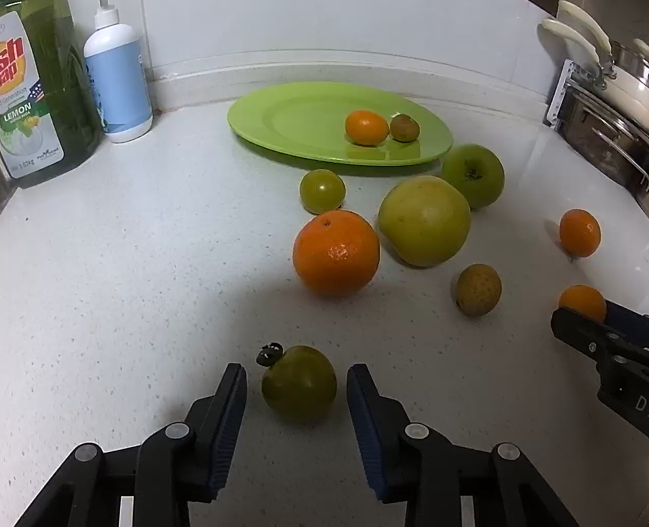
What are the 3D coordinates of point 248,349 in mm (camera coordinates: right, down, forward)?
(-33, 38, 134)

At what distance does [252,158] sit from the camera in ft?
0.807

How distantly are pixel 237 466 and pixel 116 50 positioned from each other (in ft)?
1.115

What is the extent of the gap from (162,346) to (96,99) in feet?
0.921

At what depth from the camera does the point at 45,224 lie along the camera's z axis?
0.597 ft

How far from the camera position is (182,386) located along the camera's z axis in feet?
0.385

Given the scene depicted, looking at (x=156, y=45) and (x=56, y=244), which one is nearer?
(x=56, y=244)

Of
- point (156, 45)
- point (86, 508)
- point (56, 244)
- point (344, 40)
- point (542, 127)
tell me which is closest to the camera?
point (86, 508)

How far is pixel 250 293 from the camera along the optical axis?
6.09 inches

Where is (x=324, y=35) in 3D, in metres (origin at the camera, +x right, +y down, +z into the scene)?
(0.008, -0.299, 0.335)

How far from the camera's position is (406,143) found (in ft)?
0.884

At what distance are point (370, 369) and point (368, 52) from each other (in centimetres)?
41.8

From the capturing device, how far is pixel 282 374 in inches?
4.06

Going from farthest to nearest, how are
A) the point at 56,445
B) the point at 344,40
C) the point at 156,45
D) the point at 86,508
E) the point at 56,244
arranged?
the point at 344,40 → the point at 156,45 → the point at 56,244 → the point at 56,445 → the point at 86,508

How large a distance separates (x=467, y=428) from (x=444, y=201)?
0.355 ft

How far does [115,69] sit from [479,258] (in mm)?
349

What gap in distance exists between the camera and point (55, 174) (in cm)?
23.0

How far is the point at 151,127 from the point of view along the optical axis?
299 millimetres

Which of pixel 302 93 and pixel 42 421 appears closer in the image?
pixel 42 421

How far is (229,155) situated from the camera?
249 mm

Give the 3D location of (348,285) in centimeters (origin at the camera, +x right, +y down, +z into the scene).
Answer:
(1.1, 1.0, 14.1)

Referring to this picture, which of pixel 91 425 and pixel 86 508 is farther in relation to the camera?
pixel 91 425

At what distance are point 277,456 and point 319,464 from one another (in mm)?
16
